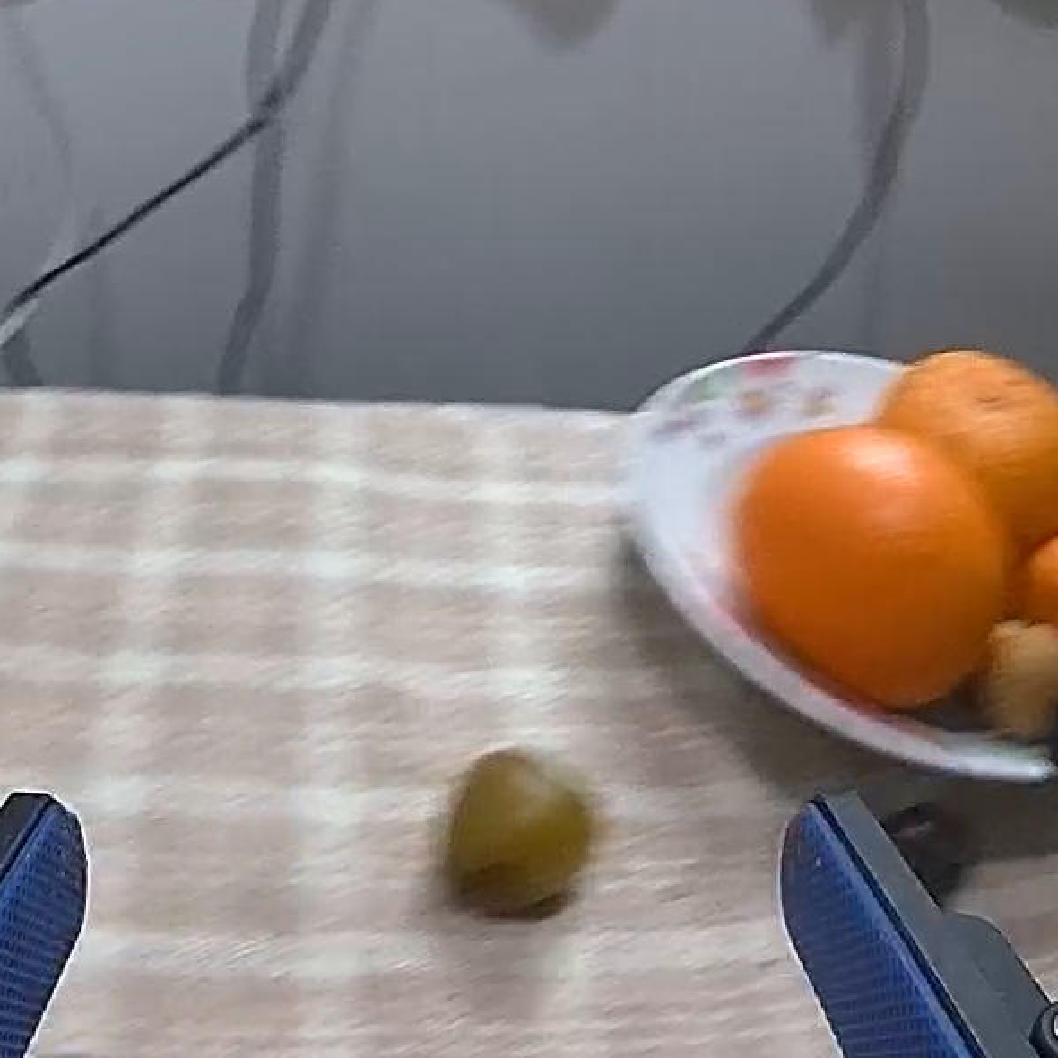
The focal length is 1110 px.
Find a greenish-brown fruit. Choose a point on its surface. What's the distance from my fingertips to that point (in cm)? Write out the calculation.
Where the fingertips would meet: at (432, 800), depth ≈ 13.1 cm
Greenish-brown fruit: at (520, 831), depth ≈ 21.1 cm
Forward = object depth - fingertip depth = 21.1 - 13.1 = 8.0 cm
Right of the fingertips ≈ 1.7 cm
Down from the fingertips ≈ 2.8 cm
Total distance = √(forward² + right² + down²) = √(8.0² + 1.7² + 2.8²) = 8.6 cm
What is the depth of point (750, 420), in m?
0.336
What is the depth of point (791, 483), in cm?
25.6
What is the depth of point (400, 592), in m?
0.294
